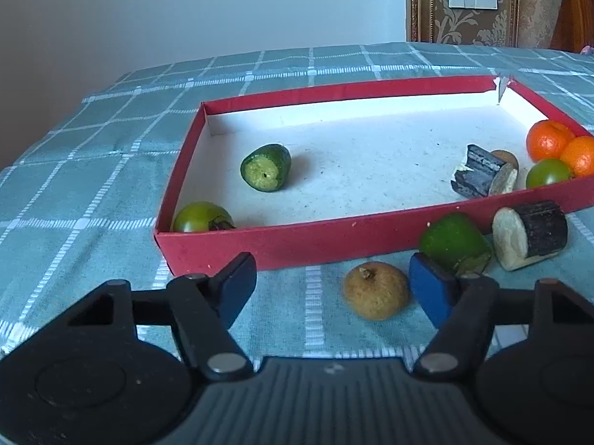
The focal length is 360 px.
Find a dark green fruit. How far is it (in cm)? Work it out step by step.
Position in the image: (264, 169)
Edges: (250, 185), (287, 149)
Size in the image = sqrt((287 - 250)**2 + (185 - 149)**2) = 52 px
Actual size ~ 3.5 cm
Distance = focal length * actual size / size in the image = 360 * 3.5 / 52 = 24.2 cm
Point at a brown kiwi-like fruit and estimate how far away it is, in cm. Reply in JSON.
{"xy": [374, 287], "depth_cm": 15.4}
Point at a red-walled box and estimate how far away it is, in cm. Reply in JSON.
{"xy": [377, 151], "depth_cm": 29.1}
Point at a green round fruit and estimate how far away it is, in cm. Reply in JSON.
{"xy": [450, 241], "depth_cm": 16.6}
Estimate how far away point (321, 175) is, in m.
0.263
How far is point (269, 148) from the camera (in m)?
0.242
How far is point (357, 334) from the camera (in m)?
0.154
